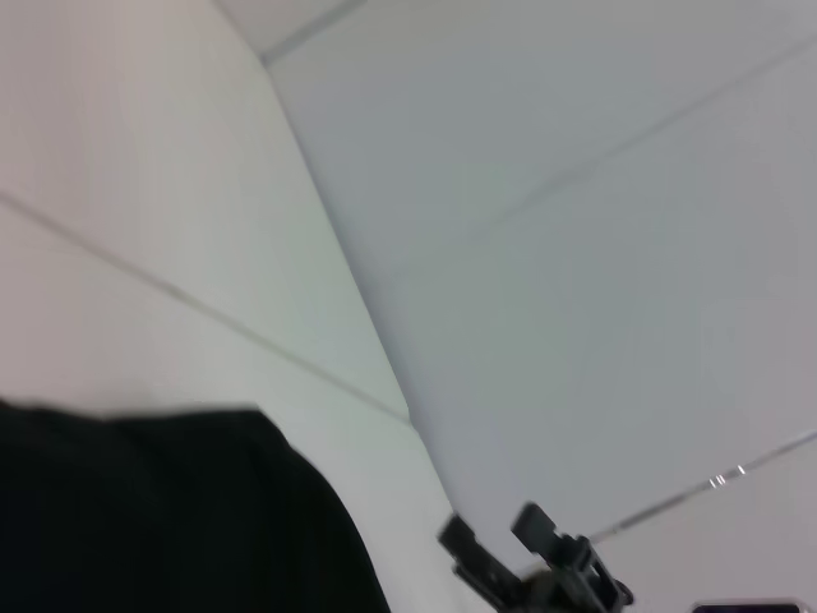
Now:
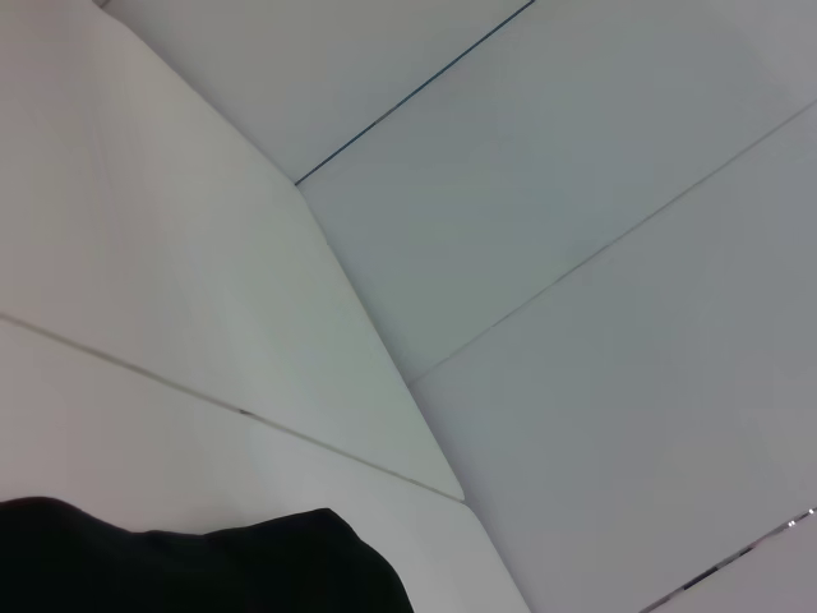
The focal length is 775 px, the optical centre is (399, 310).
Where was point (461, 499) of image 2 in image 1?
[405, 418]
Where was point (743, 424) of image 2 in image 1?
[702, 366]
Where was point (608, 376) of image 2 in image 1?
[571, 305]
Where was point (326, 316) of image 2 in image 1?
[282, 211]
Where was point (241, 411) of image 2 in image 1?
[173, 294]
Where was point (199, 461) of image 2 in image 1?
[114, 339]
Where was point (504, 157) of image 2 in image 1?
[491, 63]
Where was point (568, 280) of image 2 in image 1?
[542, 201]
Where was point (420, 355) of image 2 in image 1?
[379, 266]
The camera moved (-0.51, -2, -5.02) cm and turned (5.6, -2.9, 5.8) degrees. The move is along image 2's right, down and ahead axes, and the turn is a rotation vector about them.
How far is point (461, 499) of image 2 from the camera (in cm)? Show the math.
Same point in image 1: (405, 418)
Lens distortion: small
Corrected for the turn = (405, 418) rotated by (-5.6, 2.9, -5.8) degrees = (460, 494)
Shift in y = 494 - 499 = -5 px, too small to triangulate
Estimated depth ≈ 89.6 cm
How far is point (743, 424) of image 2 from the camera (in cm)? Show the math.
Same point in image 1: (702, 366)
Lens distortion: small
Corrected for the turn = (702, 366) rotated by (-5.6, 2.9, -5.8) degrees = (760, 411)
Shift in x = 760 - 743 = 17 px
Pixels from centre = 760 - 399 = 361 px
Depth = (focal length × move right - pixels from centre × move ahead) / shift = (775 × (-0.51) - 361 × (-5.02)) / 17 = (-395.25 - (-1812.22)) / 17 = 1416.97 / 17 = 83.4 cm
